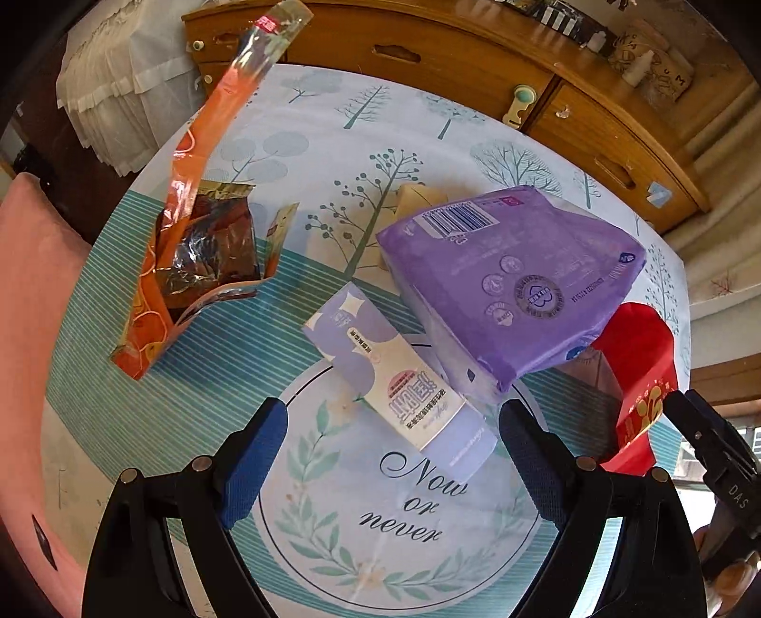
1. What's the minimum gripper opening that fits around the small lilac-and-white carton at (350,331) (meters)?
About 0.033 m.
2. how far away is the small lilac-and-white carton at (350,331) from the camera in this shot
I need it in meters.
About 0.137 m.
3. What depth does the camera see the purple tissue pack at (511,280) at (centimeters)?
About 10.9 cm.
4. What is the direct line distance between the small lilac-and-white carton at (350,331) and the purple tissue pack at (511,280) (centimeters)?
About 7.6 cm.
